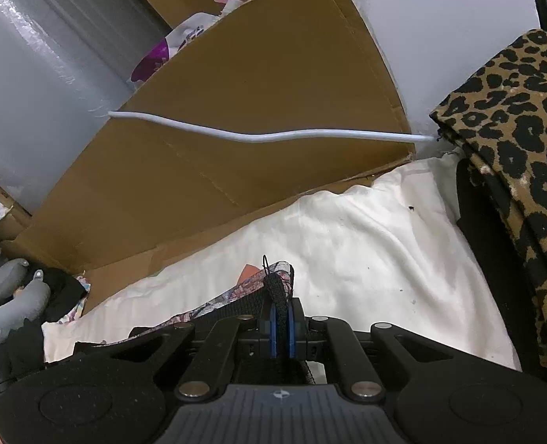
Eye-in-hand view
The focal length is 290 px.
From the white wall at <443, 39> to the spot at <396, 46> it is 52 millimetres.
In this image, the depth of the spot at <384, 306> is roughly 199 millimetres.
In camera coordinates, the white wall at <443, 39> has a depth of 205 millimetres.
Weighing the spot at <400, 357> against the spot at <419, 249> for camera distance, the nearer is the spot at <400, 357>.
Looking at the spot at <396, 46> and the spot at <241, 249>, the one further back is the spot at <241, 249>.
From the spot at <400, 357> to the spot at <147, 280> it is 423 millimetres.
